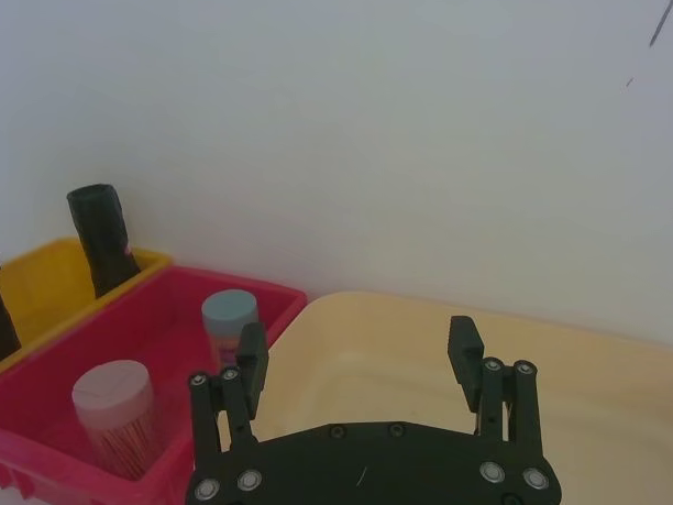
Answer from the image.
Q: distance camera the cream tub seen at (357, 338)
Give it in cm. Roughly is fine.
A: 44
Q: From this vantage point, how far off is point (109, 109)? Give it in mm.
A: 463
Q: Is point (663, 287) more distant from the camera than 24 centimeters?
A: yes
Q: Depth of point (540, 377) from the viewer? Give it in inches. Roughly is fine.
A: 16
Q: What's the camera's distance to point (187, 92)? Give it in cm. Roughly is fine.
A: 42
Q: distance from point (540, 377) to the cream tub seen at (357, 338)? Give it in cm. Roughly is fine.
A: 18
